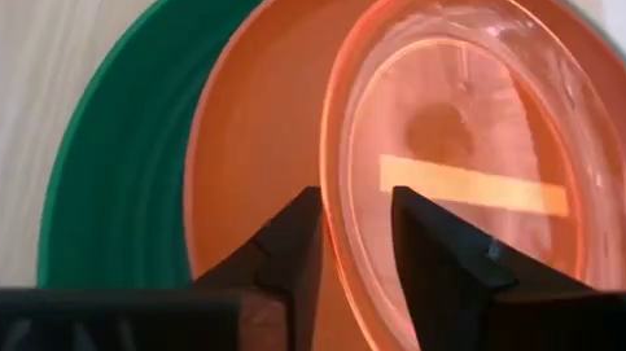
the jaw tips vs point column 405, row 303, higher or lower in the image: Higher.
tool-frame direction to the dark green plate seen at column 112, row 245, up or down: Down.
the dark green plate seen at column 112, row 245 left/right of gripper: Left.
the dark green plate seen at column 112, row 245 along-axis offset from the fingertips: 0.010 m.
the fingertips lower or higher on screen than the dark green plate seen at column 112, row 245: Higher.
